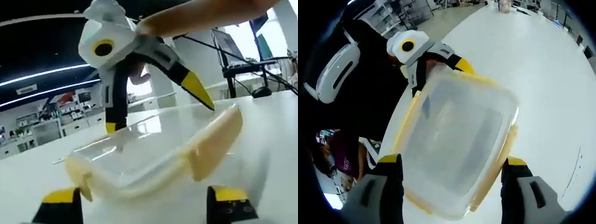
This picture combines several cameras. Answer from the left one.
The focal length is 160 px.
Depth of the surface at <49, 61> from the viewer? Estimated at 368.3 cm.
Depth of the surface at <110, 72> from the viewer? Estimated at 23.0 cm.
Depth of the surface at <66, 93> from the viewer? Estimated at 529.1 cm.
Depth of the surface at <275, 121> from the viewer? Estimated at 25.9 cm.
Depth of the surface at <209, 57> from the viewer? Estimated at 462.2 cm.
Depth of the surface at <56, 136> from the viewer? Estimated at 194.4 cm.
